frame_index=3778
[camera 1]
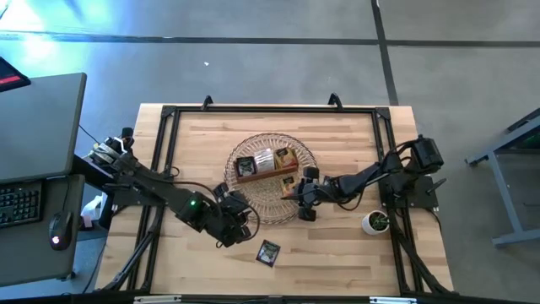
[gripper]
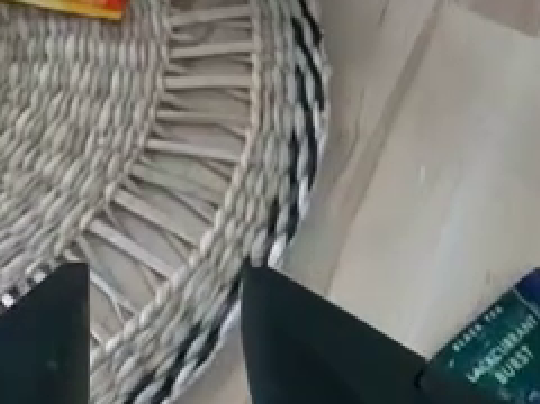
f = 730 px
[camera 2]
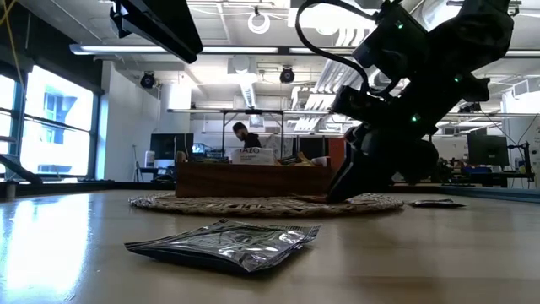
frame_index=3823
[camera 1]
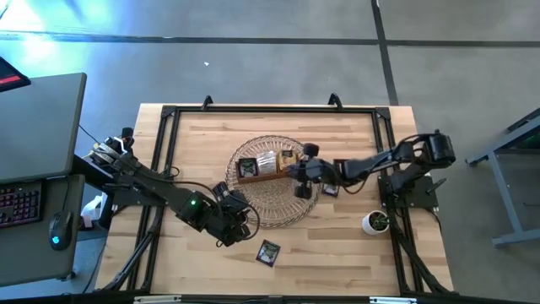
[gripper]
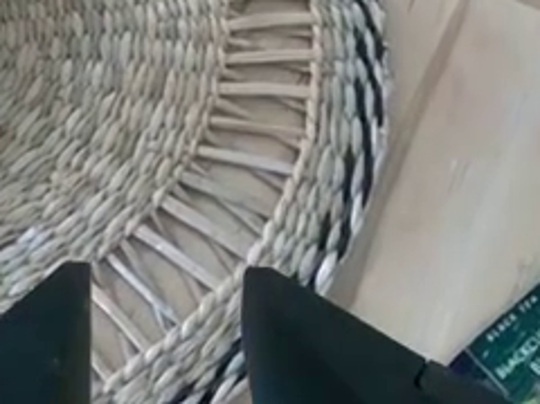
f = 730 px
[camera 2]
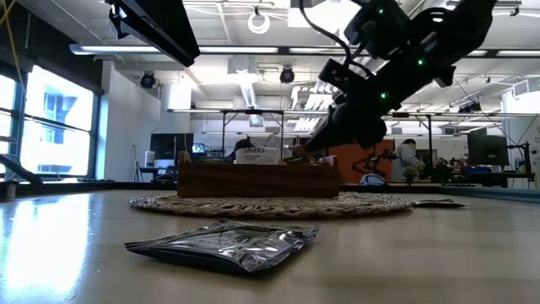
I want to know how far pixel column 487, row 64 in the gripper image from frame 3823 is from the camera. Approximately 0.311 meters.
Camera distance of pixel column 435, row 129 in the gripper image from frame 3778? Approximately 0.306 meters.
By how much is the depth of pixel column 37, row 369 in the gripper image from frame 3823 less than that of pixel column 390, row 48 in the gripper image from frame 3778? 0.248 meters.
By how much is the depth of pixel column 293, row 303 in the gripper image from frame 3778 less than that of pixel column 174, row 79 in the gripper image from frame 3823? 0.188 meters.
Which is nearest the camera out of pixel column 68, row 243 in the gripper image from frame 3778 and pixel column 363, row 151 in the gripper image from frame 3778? Pixel column 68, row 243 in the gripper image from frame 3778.
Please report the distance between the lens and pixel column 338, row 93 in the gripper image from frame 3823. Approximately 0.289 meters.
